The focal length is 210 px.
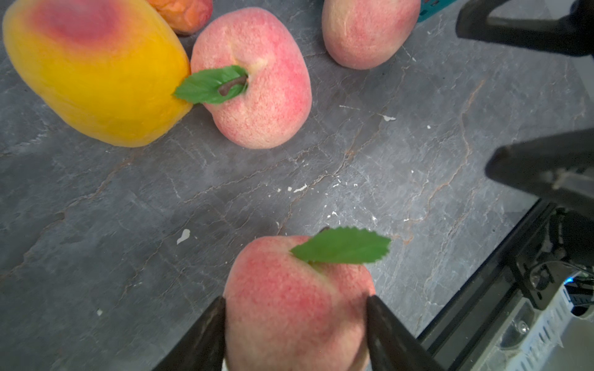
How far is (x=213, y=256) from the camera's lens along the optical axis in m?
0.159

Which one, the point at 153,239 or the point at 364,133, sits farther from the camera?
the point at 364,133

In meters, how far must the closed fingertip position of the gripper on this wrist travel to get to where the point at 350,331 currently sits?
0.026

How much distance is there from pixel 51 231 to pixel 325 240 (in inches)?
6.94

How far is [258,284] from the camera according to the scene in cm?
8.3

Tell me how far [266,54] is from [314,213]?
4.74 inches

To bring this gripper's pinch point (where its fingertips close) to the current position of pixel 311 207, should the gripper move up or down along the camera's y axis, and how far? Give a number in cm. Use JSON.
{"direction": "up", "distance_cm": 3.4}

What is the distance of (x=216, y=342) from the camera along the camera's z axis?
0.259 ft

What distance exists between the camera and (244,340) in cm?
7.6

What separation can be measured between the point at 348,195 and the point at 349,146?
0.047m

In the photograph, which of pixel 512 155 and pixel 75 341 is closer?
pixel 512 155

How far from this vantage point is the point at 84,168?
0.142m

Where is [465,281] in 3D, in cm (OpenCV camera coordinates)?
(18.7, 9.6, 22.8)

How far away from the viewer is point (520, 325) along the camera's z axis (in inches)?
9.24

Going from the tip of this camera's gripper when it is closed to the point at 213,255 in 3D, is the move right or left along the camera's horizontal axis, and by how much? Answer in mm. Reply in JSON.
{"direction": "left", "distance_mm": 63}

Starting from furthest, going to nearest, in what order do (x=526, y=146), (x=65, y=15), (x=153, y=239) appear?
(x=153, y=239), (x=65, y=15), (x=526, y=146)

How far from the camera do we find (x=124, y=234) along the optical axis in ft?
0.473

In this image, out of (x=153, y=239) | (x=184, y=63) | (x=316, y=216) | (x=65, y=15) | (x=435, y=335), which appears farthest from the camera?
(x=435, y=335)

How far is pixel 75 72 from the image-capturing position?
93 mm

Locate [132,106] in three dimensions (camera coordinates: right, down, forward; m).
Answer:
(-0.086, -0.040, 0.110)

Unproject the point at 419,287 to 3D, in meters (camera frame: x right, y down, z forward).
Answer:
(0.125, 0.094, 0.209)

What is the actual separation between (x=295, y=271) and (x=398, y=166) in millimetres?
182

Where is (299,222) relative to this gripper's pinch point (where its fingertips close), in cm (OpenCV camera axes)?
(0.4, -2.2, 8.6)

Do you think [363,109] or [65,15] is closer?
[65,15]

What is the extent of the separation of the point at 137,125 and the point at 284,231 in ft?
0.396

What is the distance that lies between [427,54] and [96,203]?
35.7 cm

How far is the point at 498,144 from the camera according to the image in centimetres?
27.1
